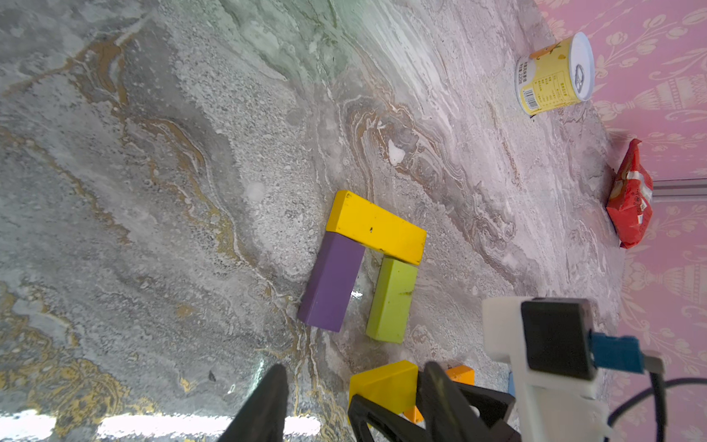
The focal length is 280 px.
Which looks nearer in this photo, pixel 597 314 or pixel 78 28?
pixel 78 28

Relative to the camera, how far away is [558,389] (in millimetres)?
127

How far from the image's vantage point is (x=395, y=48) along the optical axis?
0.805ft

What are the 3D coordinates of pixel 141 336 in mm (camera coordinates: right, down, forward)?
(-110, 56, 148)

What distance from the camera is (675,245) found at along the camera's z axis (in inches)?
25.14

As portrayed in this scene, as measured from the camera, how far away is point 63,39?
129 mm

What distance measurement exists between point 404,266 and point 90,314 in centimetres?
19.5

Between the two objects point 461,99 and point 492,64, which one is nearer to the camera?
point 461,99

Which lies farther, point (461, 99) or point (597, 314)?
point (597, 314)

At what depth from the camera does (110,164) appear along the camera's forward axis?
14.0 centimetres

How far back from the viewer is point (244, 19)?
17.4cm

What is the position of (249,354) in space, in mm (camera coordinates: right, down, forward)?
(-65, 79, 179)

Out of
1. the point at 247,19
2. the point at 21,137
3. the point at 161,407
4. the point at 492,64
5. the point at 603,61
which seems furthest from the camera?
the point at 603,61

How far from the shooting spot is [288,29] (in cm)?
19.0

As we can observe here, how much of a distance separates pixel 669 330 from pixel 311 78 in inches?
34.90

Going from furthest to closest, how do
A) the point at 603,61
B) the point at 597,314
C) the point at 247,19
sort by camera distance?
the point at 597,314, the point at 603,61, the point at 247,19

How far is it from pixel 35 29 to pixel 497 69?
0.394m

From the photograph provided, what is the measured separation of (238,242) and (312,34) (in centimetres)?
14.6

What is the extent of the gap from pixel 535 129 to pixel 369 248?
1.080 ft

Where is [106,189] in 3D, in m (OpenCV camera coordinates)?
(-0.122, -0.015, 0.139)

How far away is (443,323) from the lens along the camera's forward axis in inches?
11.28

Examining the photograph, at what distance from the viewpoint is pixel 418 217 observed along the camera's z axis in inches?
10.39

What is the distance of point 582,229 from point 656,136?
0.863 ft
